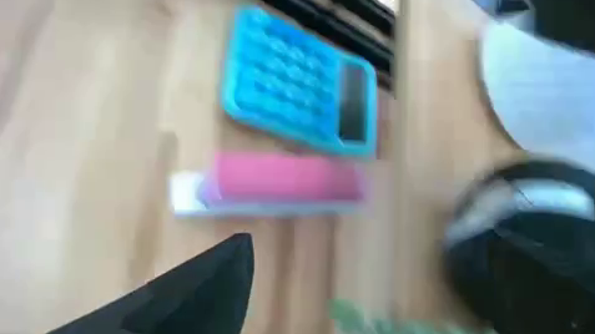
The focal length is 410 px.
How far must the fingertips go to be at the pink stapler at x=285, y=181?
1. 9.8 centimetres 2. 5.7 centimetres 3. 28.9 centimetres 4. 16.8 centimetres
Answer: 4. 16.8 centimetres
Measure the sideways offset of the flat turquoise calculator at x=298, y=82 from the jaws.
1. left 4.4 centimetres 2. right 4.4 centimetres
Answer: 1. left 4.4 centimetres
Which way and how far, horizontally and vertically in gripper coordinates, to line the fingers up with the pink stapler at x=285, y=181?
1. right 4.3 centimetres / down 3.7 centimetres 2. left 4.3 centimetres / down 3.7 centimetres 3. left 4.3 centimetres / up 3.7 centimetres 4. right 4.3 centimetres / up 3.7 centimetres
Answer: 2. left 4.3 centimetres / down 3.7 centimetres
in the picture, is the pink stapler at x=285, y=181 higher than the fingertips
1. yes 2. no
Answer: 1. yes
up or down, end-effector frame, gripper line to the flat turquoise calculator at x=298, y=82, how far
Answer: up 1.3 centimetres
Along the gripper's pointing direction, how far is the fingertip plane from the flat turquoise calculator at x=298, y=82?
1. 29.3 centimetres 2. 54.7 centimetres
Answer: 1. 29.3 centimetres
